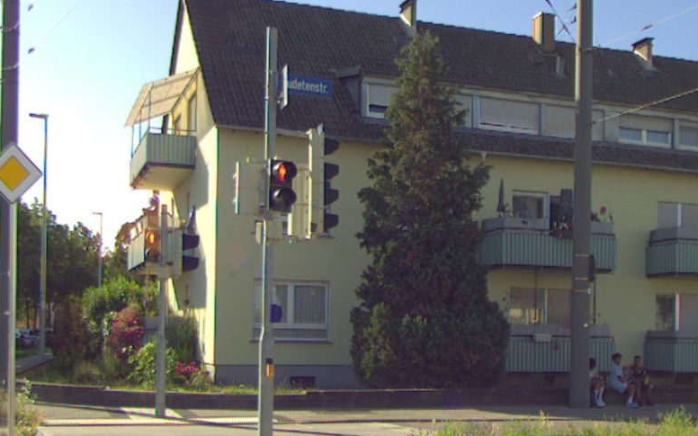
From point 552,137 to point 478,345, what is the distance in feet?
30.2

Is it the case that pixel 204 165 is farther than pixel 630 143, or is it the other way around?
pixel 630 143

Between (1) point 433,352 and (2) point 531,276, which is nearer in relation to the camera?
(1) point 433,352

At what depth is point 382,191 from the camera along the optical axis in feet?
64.7

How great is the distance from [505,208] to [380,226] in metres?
5.21

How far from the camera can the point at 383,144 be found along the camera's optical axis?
2057 centimetres

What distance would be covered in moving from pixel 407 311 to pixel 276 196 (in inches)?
401

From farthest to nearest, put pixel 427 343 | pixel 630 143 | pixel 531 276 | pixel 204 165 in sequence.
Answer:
1. pixel 630 143
2. pixel 531 276
3. pixel 204 165
4. pixel 427 343

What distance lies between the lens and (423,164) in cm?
2023

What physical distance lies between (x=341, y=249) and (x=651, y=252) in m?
9.72

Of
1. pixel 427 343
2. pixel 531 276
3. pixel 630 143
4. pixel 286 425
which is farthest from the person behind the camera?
pixel 630 143

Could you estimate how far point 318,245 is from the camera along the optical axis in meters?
23.9

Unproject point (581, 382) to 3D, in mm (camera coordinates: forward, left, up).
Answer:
(19292, -5117, -3489)

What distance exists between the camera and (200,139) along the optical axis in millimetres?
24479

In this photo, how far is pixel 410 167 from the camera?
841 inches

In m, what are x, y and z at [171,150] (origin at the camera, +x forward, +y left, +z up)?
(25.95, 5.16, 1.85)

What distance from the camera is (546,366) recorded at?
2433cm

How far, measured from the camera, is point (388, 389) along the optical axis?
17.9 meters

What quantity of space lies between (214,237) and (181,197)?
5.26 meters

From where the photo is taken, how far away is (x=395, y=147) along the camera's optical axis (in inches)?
824

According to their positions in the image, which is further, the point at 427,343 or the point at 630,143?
the point at 630,143

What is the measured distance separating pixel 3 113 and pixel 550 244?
47.5ft

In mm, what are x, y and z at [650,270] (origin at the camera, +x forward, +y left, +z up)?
(27329, -9276, -1571)
